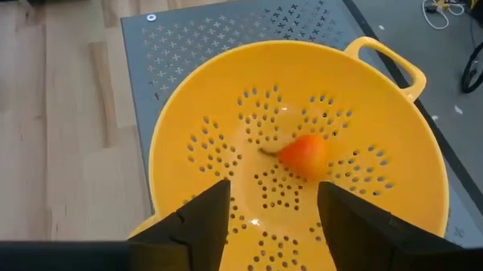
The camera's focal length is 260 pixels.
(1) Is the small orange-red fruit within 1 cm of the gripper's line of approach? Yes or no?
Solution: No
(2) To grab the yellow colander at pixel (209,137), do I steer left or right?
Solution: Left
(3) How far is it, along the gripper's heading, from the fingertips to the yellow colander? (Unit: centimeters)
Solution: 6.7 cm
